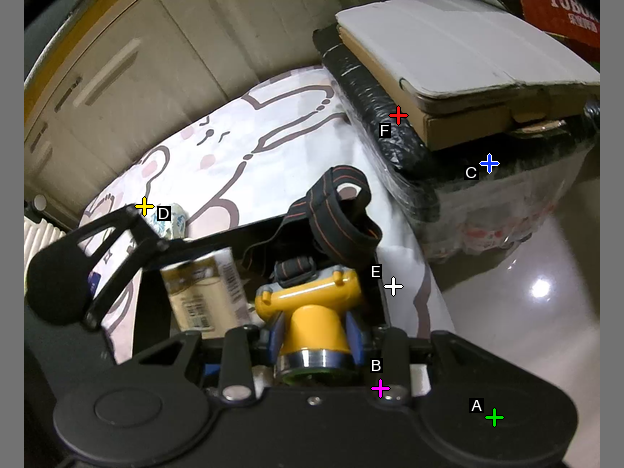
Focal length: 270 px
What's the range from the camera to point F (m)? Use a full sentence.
Along the camera's viewing axis, point F is 0.167 m out.
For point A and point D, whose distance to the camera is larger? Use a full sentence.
Between point A and point D, the object deeper in the scene is point D.
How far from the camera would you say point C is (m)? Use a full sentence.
From where the picture was taken, point C is about 0.148 m away.
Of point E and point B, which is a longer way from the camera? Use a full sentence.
Of point E and point B, the one sitting further away is point E.
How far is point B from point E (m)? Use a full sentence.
Point B and point E are 0.149 m apart.
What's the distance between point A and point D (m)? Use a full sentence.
The distance of point A from point D is about 0.458 m.
